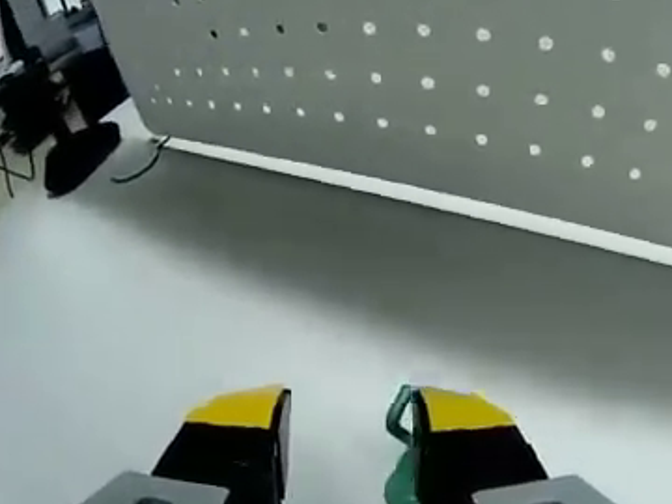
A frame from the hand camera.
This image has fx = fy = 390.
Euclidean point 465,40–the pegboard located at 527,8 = 1.2 in
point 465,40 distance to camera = 5.4 in
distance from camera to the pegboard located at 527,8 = 4.5 in
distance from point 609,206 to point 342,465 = 6.6 in
